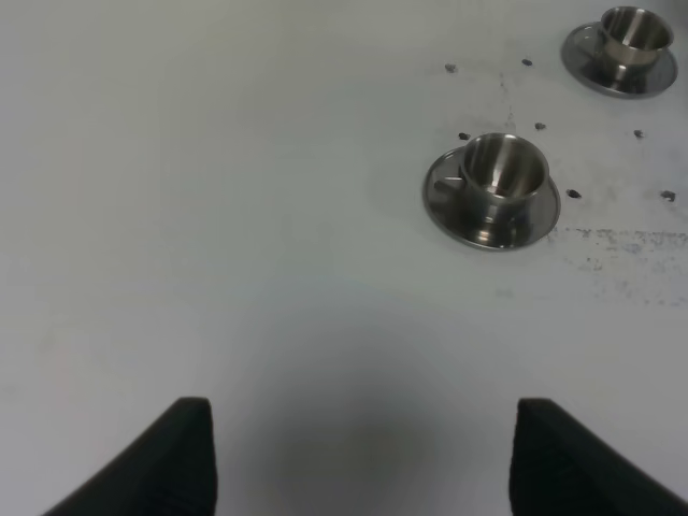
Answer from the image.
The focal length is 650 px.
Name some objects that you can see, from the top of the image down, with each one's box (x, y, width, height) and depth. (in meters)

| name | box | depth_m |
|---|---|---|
| metal cup | [596, 6, 77, 75] | 0.528 |
| metal saucer | [561, 23, 117, 76] | 0.543 |
| metal cup | [458, 133, 91, 92] | 0.447 |
| metal saucer | [422, 147, 138, 103] | 0.443 |

